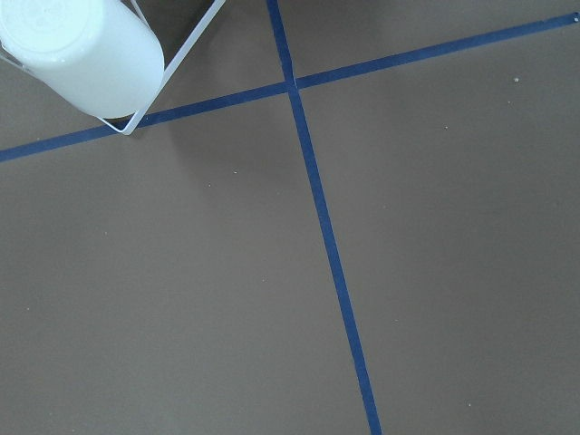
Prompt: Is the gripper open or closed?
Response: Can't tell from this view

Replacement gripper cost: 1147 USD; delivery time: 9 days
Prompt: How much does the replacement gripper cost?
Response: The replacement gripper costs 1147 USD.

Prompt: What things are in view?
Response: A white rounded object, thin white strips, and a grey surface with blue lines.

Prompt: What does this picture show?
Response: A plain grey surface crossed by blue lines, with a white rounded object and thin white strips at the top left.

Prompt: distance from the surface at column 198, row 373 to the spot at column 82, row 54? Answer in a sentence.
Response: I'd say 27.8 centimetres.

